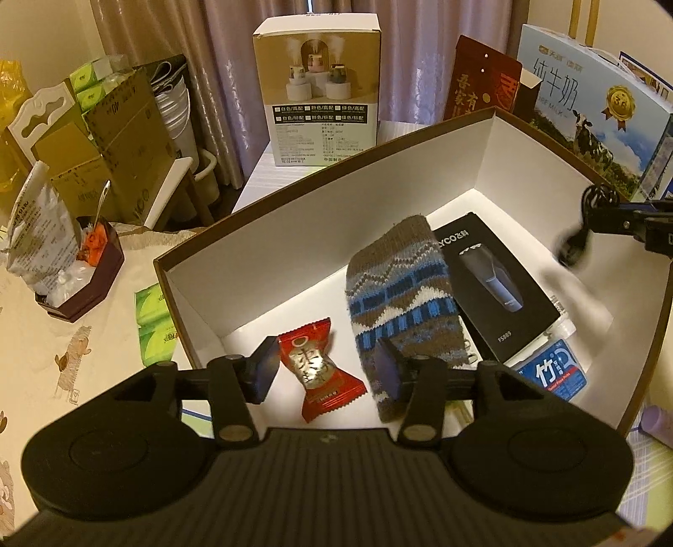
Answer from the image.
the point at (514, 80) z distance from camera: 254 mm
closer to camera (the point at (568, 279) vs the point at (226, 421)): the point at (226, 421)
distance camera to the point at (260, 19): 948 mm
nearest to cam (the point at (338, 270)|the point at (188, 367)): the point at (188, 367)
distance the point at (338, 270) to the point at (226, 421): 235 mm
